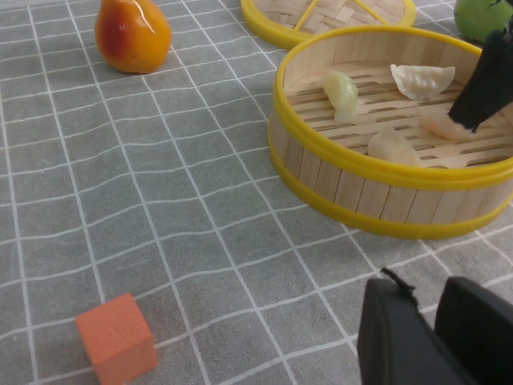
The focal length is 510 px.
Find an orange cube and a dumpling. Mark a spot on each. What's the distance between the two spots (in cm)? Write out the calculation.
Orange cube: at (114, 330), depth ~ 29.3 cm
Dumpling: at (422, 81), depth ~ 47.1 cm
Difference in the image plane ~ 30.5 cm
Depth difference = 47.1 - 29.3 = 17.8 cm
Straight-line distance = sqrt(difference in the image plane**2 + depth difference**2) = sqrt(30.5**2 + 17.8**2) = 35.3 cm
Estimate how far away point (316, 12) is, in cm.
59.8
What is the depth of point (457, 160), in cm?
41.5
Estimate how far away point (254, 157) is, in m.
0.459
